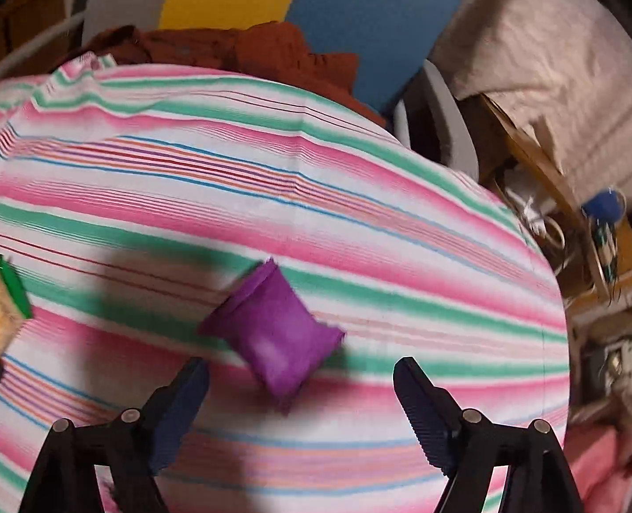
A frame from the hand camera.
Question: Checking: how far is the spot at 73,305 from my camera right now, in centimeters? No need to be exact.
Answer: Roughly 11 centimeters

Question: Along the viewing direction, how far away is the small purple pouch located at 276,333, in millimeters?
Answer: Roughly 118 millimeters

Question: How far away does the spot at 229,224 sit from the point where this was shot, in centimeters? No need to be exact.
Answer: Roughly 16 centimeters

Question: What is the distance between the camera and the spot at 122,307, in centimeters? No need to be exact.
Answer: Roughly 12 centimeters

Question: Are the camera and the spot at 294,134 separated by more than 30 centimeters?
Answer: No

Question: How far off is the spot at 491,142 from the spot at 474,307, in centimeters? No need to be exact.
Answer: Roughly 55 centimeters

